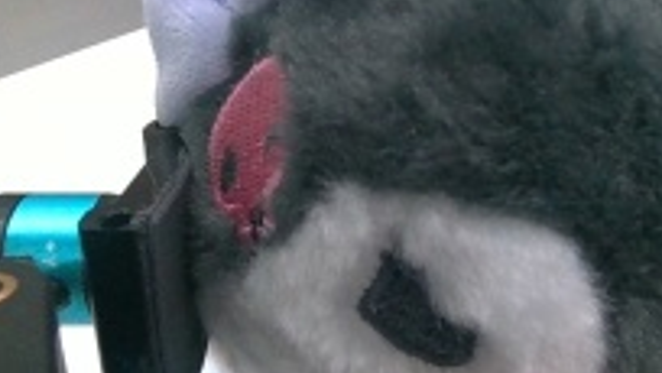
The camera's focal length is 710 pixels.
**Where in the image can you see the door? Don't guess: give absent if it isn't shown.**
absent

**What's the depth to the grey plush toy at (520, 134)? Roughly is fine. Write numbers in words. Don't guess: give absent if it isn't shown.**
seven centimetres

